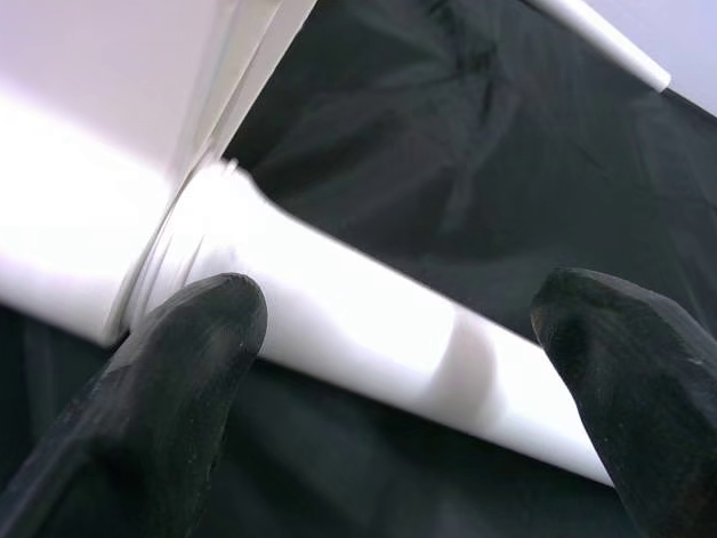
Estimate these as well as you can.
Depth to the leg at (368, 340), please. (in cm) 12.6 centimeters
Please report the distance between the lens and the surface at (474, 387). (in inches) 5.1 inches
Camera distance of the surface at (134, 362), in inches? 2.5 inches
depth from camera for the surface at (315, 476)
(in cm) 14.3 centimeters
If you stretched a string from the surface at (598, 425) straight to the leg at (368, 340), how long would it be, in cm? 6.2 centimeters
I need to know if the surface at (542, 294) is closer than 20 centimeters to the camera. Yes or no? yes
